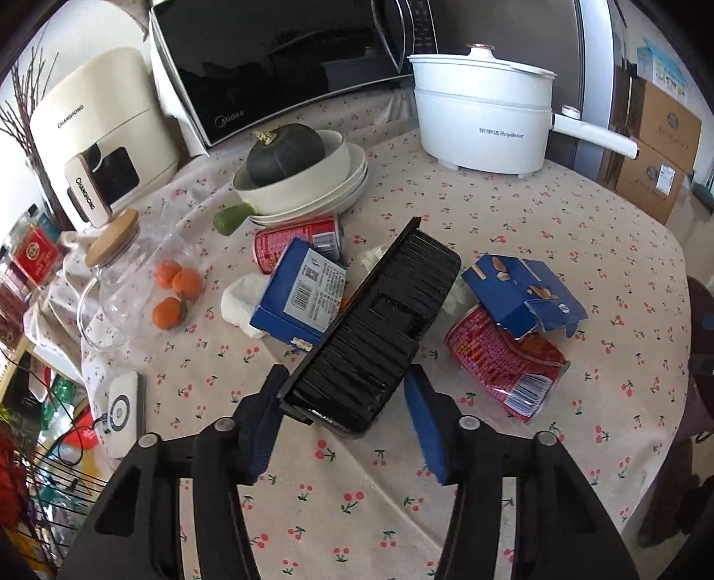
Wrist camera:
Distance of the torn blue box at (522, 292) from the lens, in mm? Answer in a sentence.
The torn blue box at (522, 292) is at a depth of 148 mm.
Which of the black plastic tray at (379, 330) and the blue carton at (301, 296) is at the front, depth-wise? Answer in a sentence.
Between the black plastic tray at (379, 330) and the blue carton at (301, 296), the one closer to the camera is the black plastic tray.
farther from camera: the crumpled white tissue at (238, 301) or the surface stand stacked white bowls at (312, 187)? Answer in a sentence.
Between the surface stand stacked white bowls at (312, 187) and the crumpled white tissue at (238, 301), the one that lies farther from the camera is the surface stand stacked white bowls.
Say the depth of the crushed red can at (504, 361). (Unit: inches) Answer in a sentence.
Along the camera's viewing axis, the crushed red can at (504, 361) is 6.0 in out.
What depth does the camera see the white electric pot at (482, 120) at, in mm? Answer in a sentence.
The depth of the white electric pot at (482, 120) is 264 mm.
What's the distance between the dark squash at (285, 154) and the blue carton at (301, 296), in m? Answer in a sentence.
The vector from the dark squash at (285, 154) to the blue carton at (301, 296) has a length of 0.177 m.
